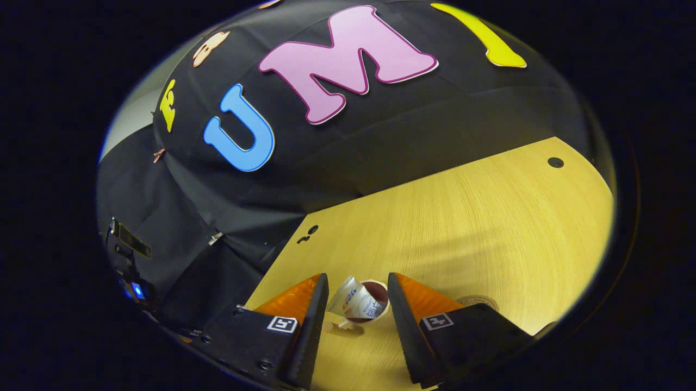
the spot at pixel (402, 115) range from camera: 36.1 cm
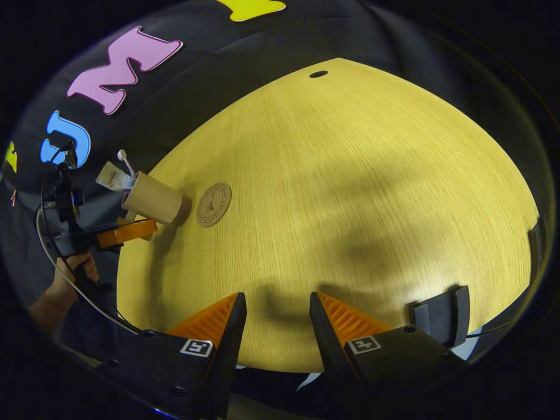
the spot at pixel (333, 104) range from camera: 28.4 cm
